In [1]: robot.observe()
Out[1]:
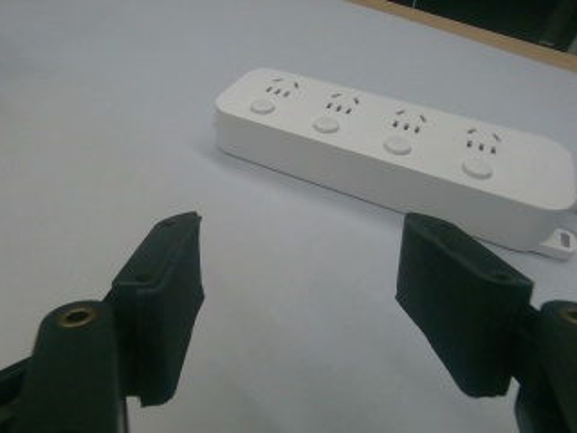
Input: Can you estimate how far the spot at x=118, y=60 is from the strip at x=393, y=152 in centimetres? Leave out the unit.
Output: 26.3
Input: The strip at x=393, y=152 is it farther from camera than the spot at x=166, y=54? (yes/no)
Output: No
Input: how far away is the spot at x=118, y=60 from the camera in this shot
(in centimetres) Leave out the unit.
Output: 33.7
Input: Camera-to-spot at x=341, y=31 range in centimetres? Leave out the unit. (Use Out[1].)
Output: 41.3
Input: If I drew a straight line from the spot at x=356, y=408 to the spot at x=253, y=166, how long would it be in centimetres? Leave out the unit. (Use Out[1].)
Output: 15.0
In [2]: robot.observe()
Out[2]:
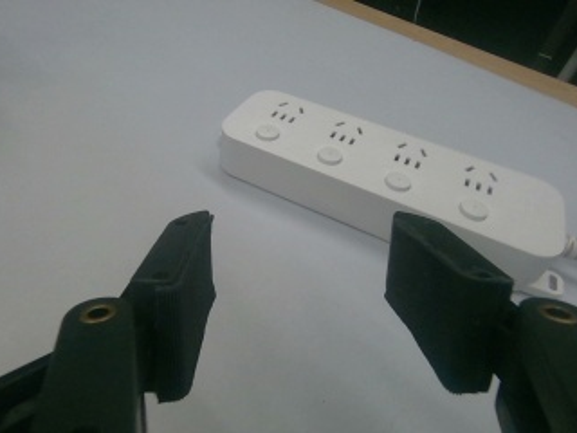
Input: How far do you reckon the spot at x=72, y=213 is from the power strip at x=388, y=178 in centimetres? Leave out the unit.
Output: 18.3
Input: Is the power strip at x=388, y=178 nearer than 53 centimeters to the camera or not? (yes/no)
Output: Yes
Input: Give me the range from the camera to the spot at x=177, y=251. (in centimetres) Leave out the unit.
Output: 8.1
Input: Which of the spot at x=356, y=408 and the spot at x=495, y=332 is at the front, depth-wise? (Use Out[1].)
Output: spot at x=495, y=332
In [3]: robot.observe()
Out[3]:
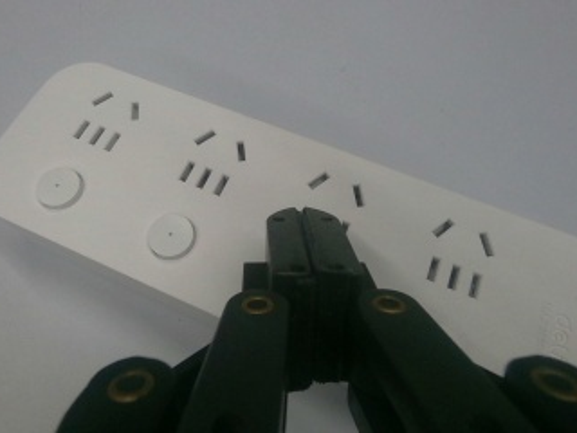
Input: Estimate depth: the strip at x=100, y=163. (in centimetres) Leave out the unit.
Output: 12.6
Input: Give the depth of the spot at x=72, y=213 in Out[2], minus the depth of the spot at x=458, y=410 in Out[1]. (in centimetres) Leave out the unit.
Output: 6.4
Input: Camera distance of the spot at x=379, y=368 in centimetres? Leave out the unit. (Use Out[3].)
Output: 6.4
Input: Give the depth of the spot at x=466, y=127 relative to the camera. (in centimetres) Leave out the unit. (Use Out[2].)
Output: 33.4
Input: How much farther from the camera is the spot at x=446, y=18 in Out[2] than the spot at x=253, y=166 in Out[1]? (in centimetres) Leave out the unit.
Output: 113.7
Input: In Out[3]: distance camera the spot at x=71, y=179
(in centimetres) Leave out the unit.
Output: 12.2
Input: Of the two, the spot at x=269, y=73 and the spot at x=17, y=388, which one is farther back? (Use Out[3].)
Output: spot at x=269, y=73
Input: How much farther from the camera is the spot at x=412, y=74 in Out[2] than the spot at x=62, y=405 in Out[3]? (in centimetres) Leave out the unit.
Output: 26.0
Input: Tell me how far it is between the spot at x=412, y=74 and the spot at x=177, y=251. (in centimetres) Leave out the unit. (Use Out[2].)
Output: 36.6
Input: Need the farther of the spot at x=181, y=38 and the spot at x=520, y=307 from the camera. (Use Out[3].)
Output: spot at x=181, y=38
